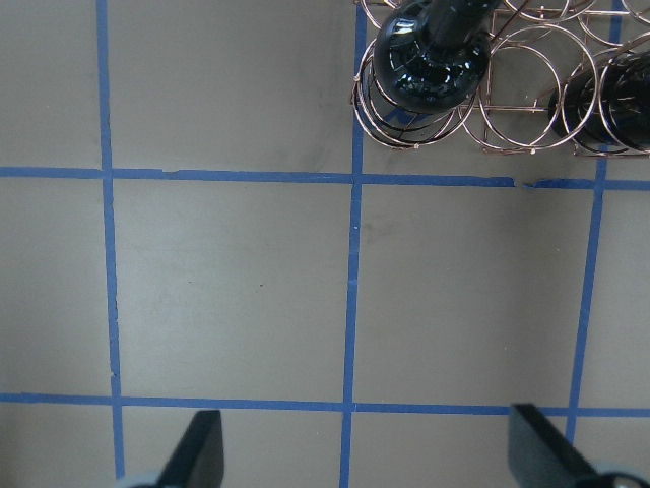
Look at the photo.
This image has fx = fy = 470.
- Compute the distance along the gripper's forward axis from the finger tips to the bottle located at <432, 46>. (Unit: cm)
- 10.8 cm
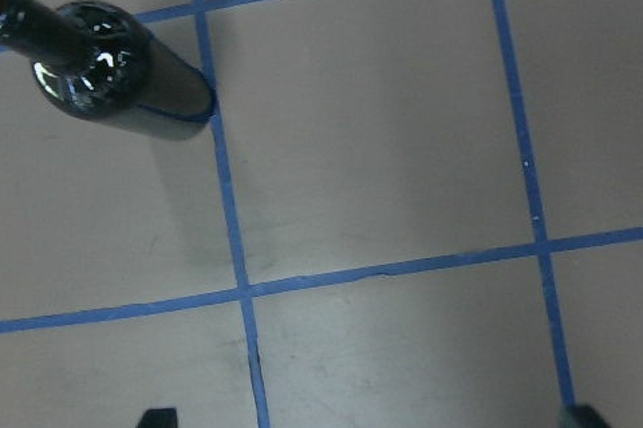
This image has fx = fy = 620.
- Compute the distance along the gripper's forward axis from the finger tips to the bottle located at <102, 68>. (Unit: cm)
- 19.5 cm
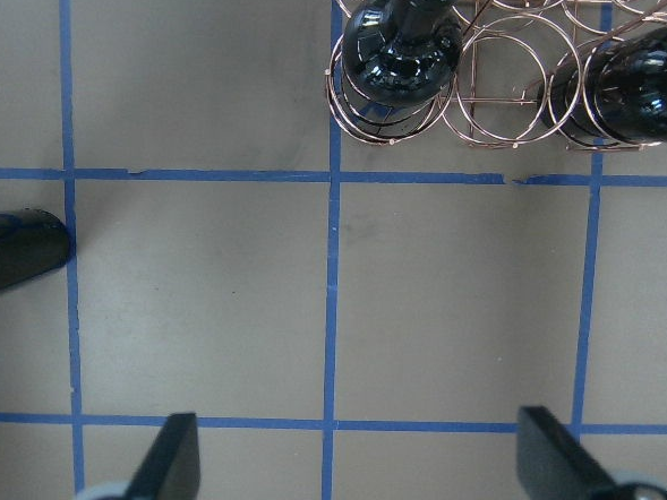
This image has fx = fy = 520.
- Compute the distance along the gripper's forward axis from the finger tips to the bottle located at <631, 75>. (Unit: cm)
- 16.3 cm
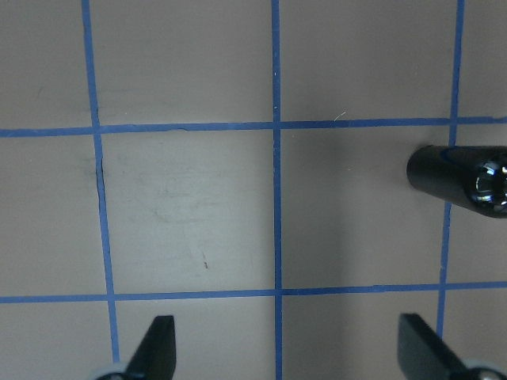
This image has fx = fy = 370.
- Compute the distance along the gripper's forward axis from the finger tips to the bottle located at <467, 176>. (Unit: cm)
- 20.5 cm
